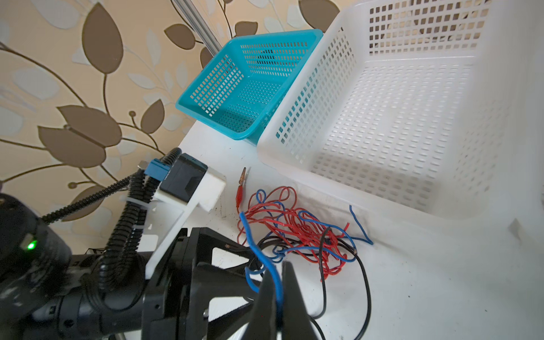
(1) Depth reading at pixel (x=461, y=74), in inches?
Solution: Around 11.8in.
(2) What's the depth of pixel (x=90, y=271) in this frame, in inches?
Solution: Around 5.7in.
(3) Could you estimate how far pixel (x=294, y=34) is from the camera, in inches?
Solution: Around 16.0in.
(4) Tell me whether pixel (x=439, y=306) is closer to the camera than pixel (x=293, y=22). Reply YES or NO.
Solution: YES.
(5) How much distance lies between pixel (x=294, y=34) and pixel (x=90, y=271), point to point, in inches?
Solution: Around 18.2in.
